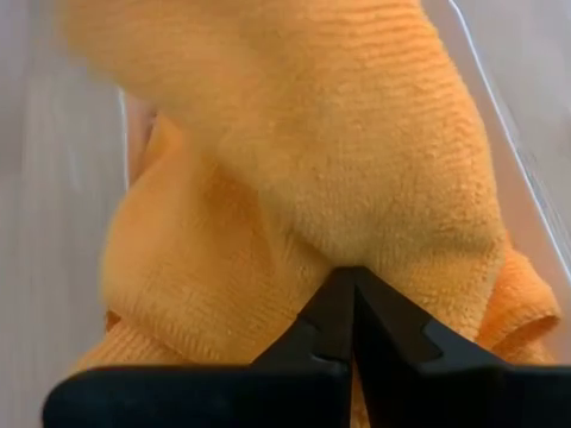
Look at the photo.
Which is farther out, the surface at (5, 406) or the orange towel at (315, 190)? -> The surface at (5, 406)
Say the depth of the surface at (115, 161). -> 20.0 centimeters
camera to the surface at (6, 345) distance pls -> 16.4 centimeters
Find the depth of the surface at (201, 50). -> 9.6 centimeters
